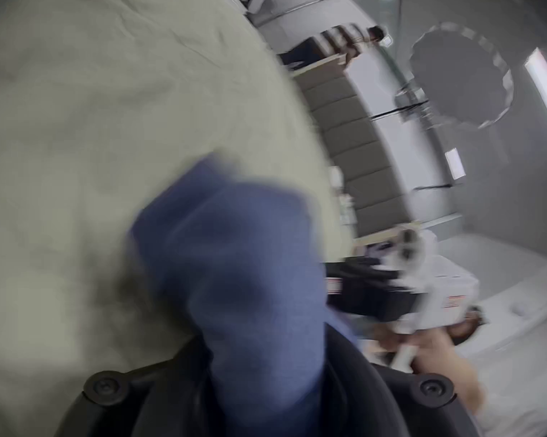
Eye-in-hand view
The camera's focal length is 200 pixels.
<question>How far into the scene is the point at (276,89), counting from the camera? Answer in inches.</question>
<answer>19.7 inches</answer>
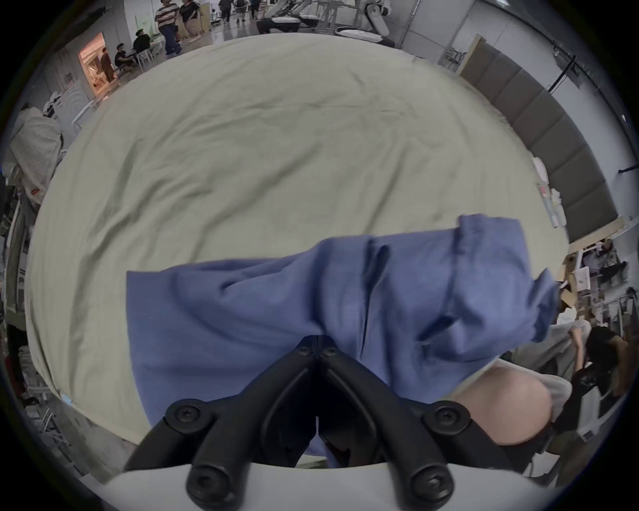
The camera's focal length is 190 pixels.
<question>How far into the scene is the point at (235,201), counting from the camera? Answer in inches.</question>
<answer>5.9 inches</answer>
